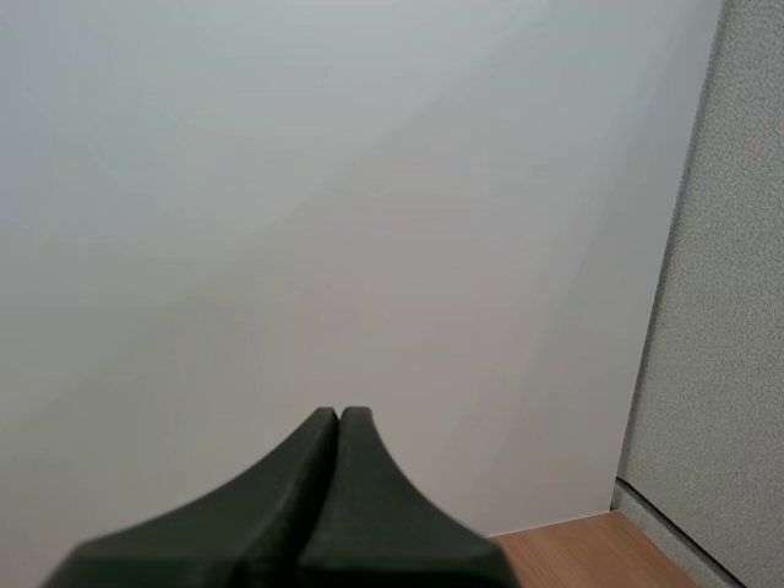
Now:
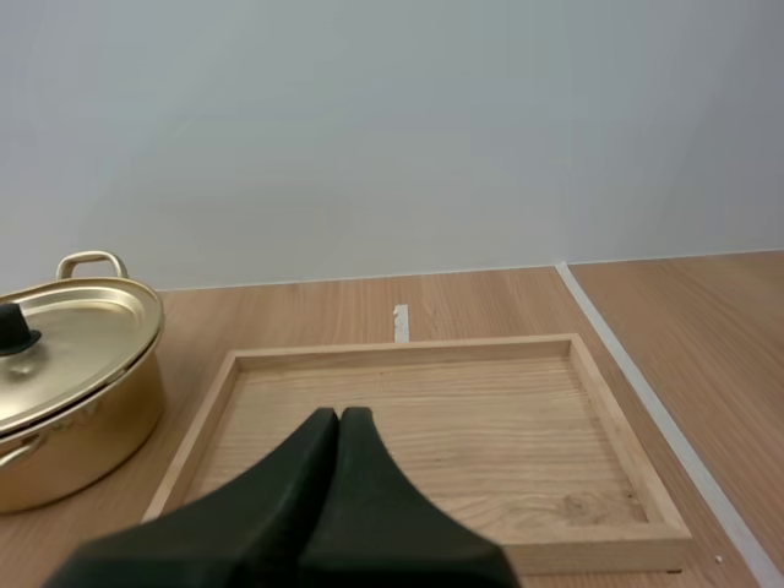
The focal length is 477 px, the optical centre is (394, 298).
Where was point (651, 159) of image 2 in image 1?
[473, 459]
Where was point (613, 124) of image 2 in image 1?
[439, 435]
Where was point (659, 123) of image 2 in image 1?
[476, 432]
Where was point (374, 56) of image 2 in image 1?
[216, 394]
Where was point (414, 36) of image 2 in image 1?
[256, 378]
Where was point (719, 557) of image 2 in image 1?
out of view
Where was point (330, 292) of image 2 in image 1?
out of view
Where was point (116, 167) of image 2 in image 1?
out of view
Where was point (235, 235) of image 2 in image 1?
[44, 562]
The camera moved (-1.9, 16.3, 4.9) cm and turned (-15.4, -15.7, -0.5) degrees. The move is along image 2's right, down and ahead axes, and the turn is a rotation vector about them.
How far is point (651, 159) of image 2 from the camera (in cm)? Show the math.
Same point in image 1: (473, 459)
Lens distortion: small
With the camera's turn undone = (473, 459) rotated by (15.4, 15.7, 0.5) degrees = (609, 333)
Shift in y = 333 - 159 = 174 px
Pixels from centre = 333 - 298 = 35 px
Depth = (focal length * move down - pixels from centre * move ahead) / shift = (477 * 16.3 - 35 * 4.9) / 174 = (7775.1 - 171.5) / 174 = 7603.6 / 174 = 43.7 cm
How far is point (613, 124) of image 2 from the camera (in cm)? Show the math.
Same point in image 1: (439, 435)
Lens distortion: small
With the camera's turn undone = (439, 435) rotated by (15.4, 15.7, 0.5) degrees = (573, 308)
Shift in y = 308 - 124 = 184 px
Pixels from centre = 308 - 298 = 10 px
Depth = (focal length * move down - pixels from centre * move ahead) / shift = (477 * 16.3 - 10 * 4.9) / 184 = (7775.1 - 49) / 184 = 7726.1 / 184 = 42.0 cm
